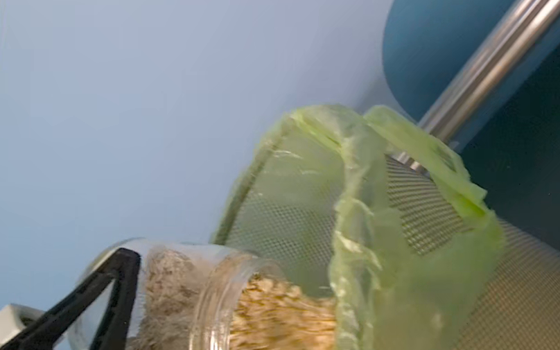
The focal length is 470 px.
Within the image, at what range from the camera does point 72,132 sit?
0.614 metres

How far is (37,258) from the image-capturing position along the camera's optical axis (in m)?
0.758

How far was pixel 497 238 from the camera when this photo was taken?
218 millimetres

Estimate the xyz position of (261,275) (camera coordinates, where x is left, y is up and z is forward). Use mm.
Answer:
(8, -56, 293)

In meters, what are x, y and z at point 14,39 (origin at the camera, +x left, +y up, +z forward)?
(0.230, 0.113, 0.548)

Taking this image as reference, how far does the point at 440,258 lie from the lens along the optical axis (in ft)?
0.635

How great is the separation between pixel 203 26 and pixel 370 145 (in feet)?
1.116

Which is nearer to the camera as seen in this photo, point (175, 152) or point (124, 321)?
point (124, 321)

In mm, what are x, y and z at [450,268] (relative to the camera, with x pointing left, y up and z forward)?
(-75, -38, 194)

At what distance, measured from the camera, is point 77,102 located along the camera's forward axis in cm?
58.8

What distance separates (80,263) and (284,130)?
1.692ft

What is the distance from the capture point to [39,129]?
61.5 centimetres

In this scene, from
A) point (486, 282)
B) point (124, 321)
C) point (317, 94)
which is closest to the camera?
point (486, 282)

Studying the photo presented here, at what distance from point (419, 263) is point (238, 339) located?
13.3cm

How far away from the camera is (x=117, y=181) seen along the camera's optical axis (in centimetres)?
66.0

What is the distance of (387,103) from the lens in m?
0.555

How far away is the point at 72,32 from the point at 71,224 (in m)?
0.265

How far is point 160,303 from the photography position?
29.9cm

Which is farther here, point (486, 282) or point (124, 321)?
point (124, 321)

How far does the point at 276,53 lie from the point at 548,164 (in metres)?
0.309

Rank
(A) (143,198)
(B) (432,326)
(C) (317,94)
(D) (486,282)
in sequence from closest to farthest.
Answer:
(B) (432,326) → (D) (486,282) → (C) (317,94) → (A) (143,198)

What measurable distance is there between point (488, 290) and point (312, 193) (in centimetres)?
18.2

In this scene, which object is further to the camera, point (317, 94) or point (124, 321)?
point (317, 94)
